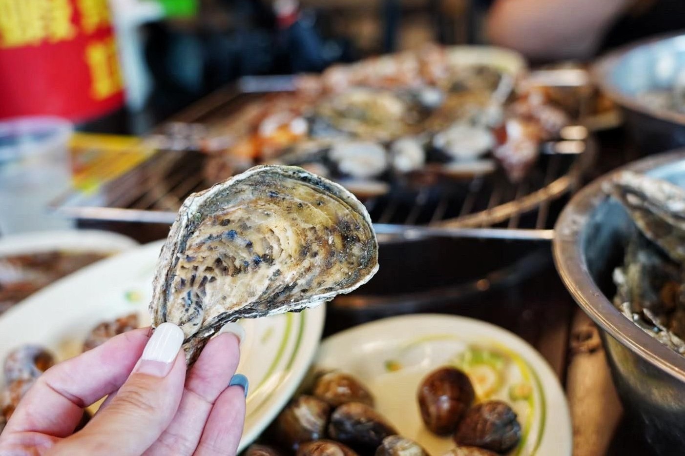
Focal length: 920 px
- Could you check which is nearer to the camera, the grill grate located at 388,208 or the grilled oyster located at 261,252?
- The grilled oyster
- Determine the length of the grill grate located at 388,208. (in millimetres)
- 369mm
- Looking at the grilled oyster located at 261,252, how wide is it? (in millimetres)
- 65mm
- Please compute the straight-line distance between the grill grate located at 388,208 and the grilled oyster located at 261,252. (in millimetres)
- 241mm
